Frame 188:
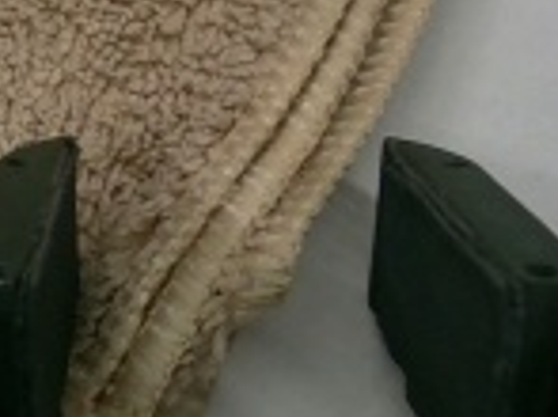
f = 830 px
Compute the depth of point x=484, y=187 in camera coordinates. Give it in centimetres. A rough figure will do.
about 8 centimetres
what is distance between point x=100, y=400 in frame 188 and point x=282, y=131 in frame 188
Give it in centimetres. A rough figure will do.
about 4 centimetres
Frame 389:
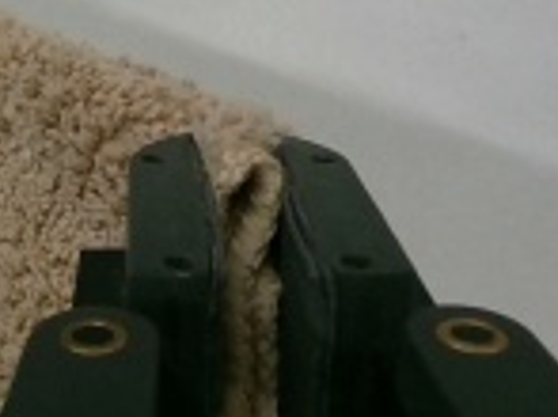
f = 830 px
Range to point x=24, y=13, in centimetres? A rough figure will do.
about 19 centimetres
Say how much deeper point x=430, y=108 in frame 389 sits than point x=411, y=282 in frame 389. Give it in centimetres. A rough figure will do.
about 7 centimetres
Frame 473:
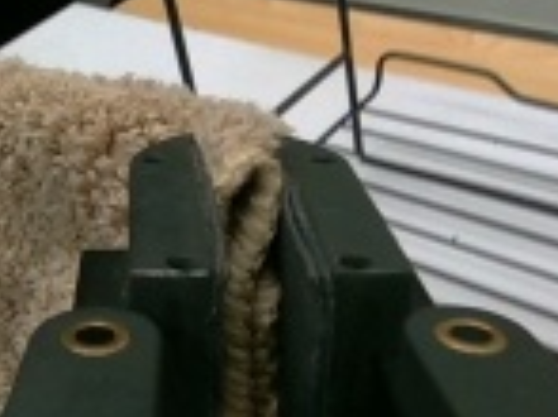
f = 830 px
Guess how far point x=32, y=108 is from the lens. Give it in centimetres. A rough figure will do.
about 15 centimetres
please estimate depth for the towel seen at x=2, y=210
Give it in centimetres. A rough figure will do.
about 15 centimetres
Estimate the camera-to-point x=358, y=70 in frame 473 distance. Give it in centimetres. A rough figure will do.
about 51 centimetres
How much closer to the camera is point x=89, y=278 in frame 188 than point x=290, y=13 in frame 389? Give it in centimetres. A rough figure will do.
8 centimetres
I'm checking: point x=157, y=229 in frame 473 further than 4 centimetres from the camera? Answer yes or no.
yes
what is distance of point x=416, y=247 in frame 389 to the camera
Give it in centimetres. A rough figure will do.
about 14 centimetres
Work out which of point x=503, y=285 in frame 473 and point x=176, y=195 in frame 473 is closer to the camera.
point x=176, y=195 in frame 473
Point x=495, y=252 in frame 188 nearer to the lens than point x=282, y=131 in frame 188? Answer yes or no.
yes
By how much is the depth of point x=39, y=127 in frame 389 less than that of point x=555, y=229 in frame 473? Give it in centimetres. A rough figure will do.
24 centimetres
